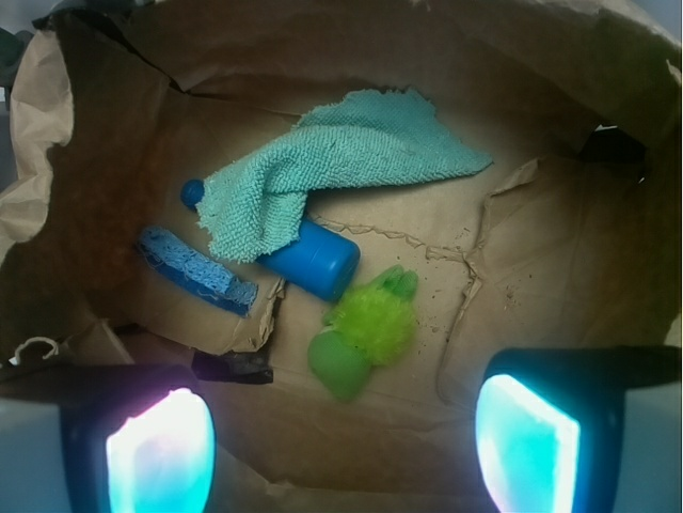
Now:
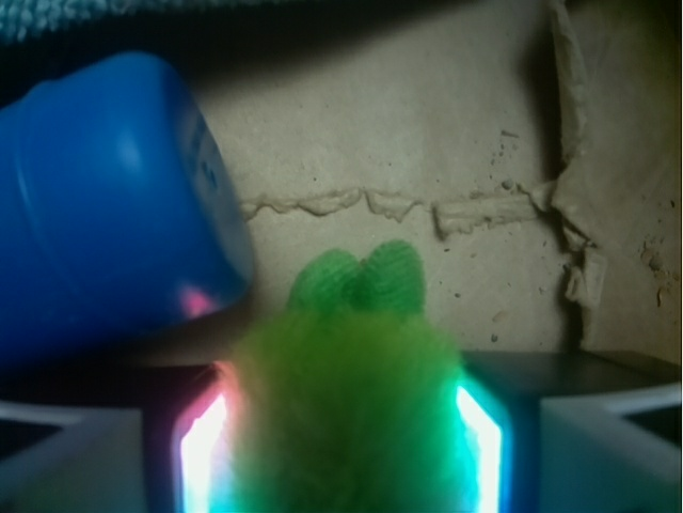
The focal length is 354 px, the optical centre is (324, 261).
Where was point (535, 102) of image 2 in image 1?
[483, 219]
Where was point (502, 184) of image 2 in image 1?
[456, 246]
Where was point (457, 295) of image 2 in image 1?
[425, 278]
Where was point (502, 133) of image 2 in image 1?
[464, 228]
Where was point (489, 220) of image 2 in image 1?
[445, 257]
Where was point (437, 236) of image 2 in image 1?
[425, 257]
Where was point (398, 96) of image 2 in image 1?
[430, 206]
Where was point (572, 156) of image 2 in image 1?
[484, 245]
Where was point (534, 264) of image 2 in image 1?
[457, 277]
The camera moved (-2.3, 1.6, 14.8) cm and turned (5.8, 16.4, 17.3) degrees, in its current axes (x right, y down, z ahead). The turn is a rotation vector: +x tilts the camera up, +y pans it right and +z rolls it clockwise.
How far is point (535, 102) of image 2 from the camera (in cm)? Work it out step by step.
Match in image 1: (483, 219)
Lens distortion: too large to triangulate
Depth by eye ≈ 7.7 cm
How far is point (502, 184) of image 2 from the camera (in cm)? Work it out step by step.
Match in image 1: (456, 246)
Lens distortion: small
With the camera's turn undone = (456, 246) rotated by (-5.8, -16.4, -17.3) degrees = (346, 260)
Shift in x = 346 - 502 = -156 px
Pixels from centre = 346 - 324 = 22 px
Depth = (focal length · move right - pixels from centre · move ahead) / shift = (354 · (-2.3) - 22 · 14.8) / (-156) = (-814.2 - 325.6) / (-156) = -1139.8 / (-156) = 7.3 cm
